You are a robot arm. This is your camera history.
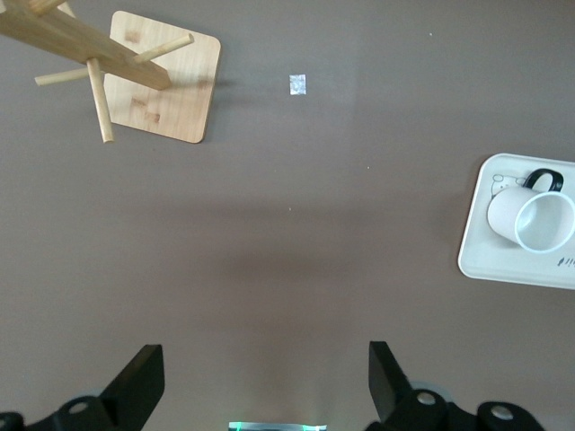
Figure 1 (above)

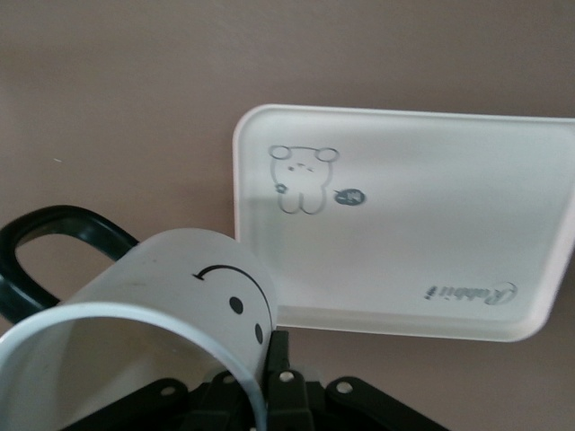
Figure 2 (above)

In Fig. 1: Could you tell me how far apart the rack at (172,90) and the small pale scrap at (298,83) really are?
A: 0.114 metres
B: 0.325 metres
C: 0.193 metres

C

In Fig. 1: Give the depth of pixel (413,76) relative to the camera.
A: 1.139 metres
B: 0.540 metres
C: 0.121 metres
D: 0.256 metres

B

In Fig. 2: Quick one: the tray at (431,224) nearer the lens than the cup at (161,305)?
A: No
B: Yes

A

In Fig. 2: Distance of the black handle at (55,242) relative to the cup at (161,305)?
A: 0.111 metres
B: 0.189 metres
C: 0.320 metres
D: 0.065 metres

C

